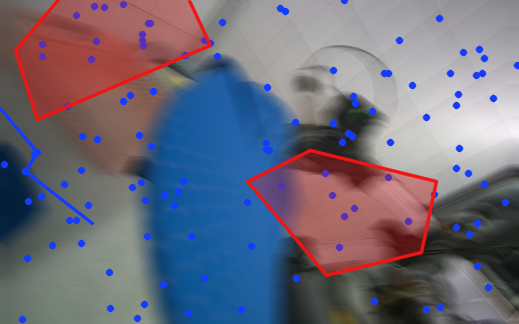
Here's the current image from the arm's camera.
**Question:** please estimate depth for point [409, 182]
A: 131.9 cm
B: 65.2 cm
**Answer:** B: 65.2 cm

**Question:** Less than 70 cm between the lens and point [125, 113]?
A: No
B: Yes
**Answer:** B: Yes

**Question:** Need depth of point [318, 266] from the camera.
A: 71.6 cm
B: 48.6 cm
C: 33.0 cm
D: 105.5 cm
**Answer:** B: 48.6 cm

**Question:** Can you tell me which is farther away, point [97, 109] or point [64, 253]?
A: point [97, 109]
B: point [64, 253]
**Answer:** A: point [97, 109]

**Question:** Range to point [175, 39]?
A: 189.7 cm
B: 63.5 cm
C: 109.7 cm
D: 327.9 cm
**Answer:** B: 63.5 cm

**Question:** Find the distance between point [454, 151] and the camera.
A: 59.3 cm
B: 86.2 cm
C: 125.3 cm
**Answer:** A: 59.3 cm

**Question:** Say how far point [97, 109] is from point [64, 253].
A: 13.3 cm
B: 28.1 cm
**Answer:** B: 28.1 cm

